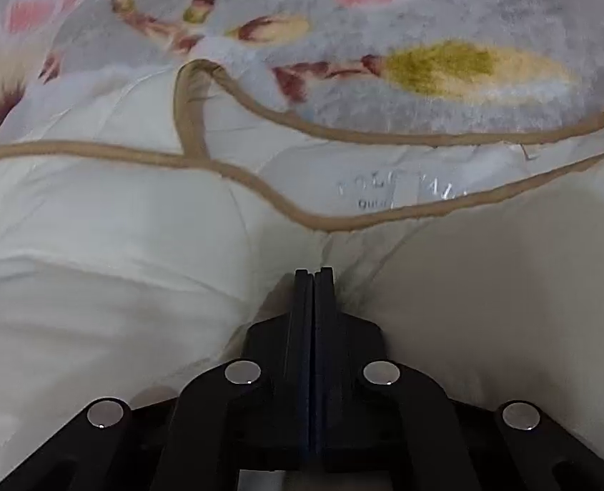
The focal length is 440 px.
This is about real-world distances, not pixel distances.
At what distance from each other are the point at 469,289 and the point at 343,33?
0.126m

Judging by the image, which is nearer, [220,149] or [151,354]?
[151,354]

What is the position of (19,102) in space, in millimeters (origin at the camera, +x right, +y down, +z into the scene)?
(-187, -85, 235)

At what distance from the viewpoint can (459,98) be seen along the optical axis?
15.1 cm

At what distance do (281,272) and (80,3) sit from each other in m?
0.258

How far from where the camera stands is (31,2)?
26.6cm

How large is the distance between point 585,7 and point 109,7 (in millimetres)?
268

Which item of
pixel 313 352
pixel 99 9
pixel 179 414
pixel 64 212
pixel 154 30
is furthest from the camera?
pixel 99 9

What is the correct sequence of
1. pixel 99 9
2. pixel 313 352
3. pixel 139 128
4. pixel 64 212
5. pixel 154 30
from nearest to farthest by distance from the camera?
pixel 313 352, pixel 64 212, pixel 139 128, pixel 154 30, pixel 99 9

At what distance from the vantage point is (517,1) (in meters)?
0.146

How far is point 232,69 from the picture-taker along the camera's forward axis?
182 mm

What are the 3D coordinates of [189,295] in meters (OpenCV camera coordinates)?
(-0.031, 0.014, 0.118)

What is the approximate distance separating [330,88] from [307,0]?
0.053 meters

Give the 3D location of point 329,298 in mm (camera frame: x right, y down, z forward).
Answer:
(6, 13, 105)

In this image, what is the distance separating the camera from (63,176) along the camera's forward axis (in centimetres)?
13.2

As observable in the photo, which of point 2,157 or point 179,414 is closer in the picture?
point 179,414

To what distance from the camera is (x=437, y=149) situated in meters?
0.139

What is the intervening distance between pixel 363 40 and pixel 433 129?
0.053m

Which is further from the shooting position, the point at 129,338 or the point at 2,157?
the point at 2,157

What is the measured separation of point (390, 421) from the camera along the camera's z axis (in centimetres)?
7.3

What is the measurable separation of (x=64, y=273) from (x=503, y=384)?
120mm

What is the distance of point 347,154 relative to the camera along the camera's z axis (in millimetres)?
150

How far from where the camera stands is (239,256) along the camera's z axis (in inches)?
4.99
